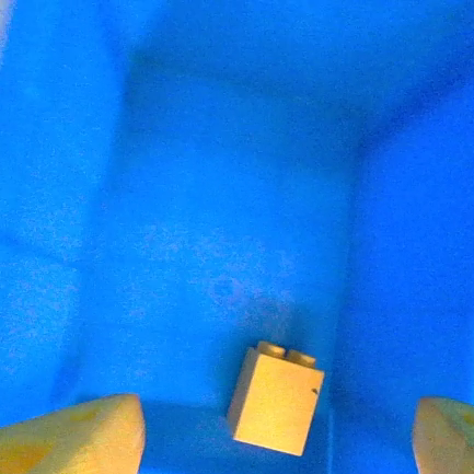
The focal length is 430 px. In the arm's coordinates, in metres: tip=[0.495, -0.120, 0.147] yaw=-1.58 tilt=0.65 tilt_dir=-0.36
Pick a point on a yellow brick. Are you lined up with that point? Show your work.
Yellow brick: at (275, 400)
Where the gripper would land if lowered straight down: (216, 362)
Gap right in the picture ~ 0.023 m
Gap up in the picture ~ -0.014 m
Picture right, in the arm's axes = (cos(yaw), sin(yaw)) = (cos(-1.58), sin(-1.58)) = (-0.009, -1.000)
Picture up, in the arm's axes = (-sin(yaw), cos(yaw)) = (1.000, -0.009)
Move = gap right * picture right + gap up * picture up = 0.023 * (-0.009, -1.000) + (-0.014) * (1.000, -0.009) = (-0.014, -0.023) m
Goal = tip + move = (0.495, -0.120) + (-0.014, -0.023) = (0.481, -0.143) m
Length of the move = sqrt((-0.014)**2 + (-0.023)**2) = 0.027 m
Lined up (within 0.02 m)? 0.027 >= 0.02, so no
